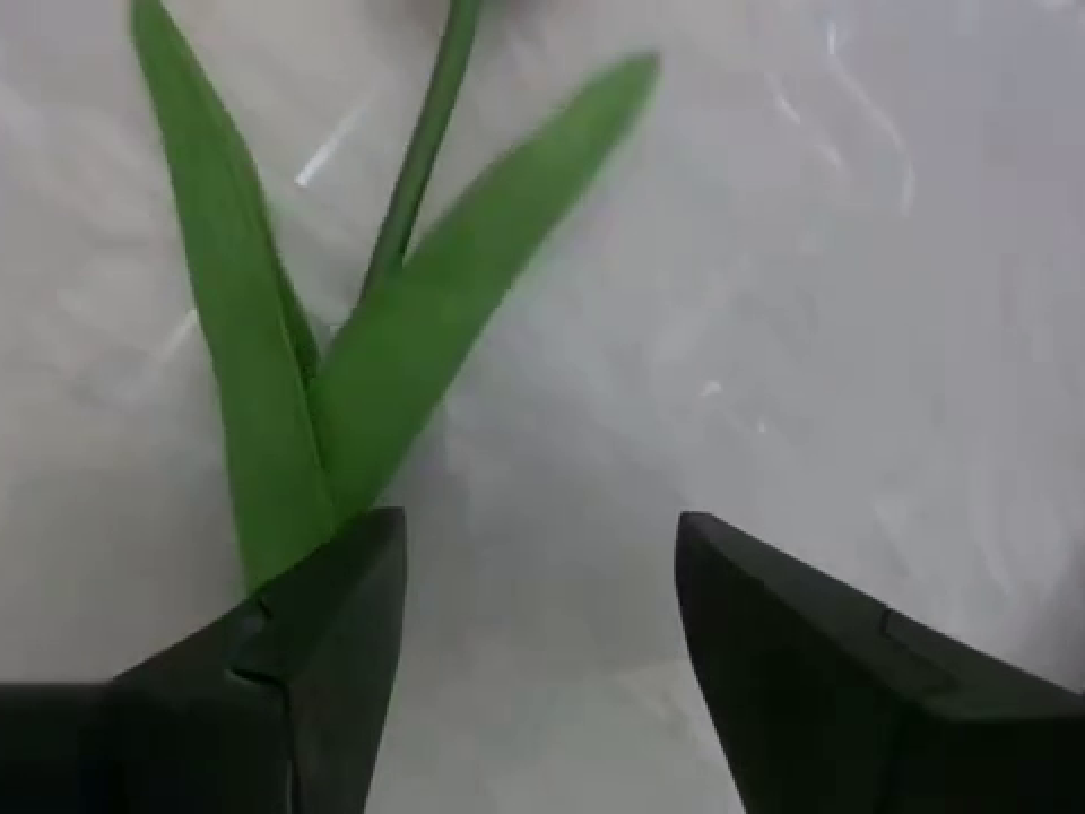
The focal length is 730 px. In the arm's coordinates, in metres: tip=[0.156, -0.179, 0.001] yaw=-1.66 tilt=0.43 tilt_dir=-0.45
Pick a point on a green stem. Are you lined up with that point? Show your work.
Green stem: pixel (457, 44)
Going straight down, the gripper lands at: (539, 529)
Gap right in the picture ≈ -0.013 m
Gap up in the picture ≈ 0.075 m
Picture right, in the arm's axes = (cos(yaw), sin(yaw)) = (cos(-1.66), sin(-1.66)) = (-0.089, -0.996)
Picture up, in the arm's axes = (-sin(yaw), cos(yaw)) = (0.996, -0.089)
Move = gap right × picture right + gap up × picture up = -0.013 × (-0.089, -0.996) + 0.075 × (0.996, -0.089) = (0.076, 0.006) m
Target = tip + move = (0.156, -0.179) + (0.076, 0.006) = (0.232, -0.173) m
Length of the move = √(0.076² + 0.006²) = 0.076 m
Lined up (within 0.02 m)? 0.076 ≥ 0.02, so no
